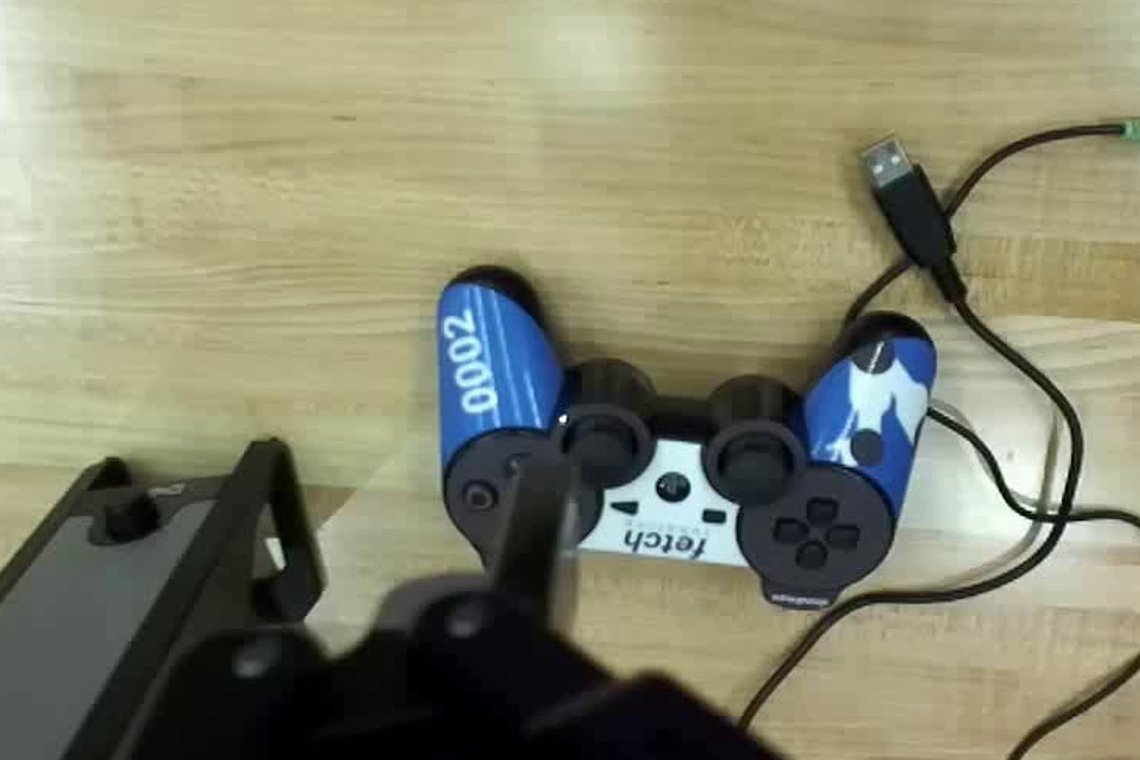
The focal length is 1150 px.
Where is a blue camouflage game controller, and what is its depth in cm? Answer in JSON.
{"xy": [754, 474], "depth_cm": 32.2}
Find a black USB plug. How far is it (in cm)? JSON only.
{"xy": [893, 177], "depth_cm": 34.2}
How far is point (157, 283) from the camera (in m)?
0.363
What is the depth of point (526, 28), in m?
0.341
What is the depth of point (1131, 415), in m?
0.386
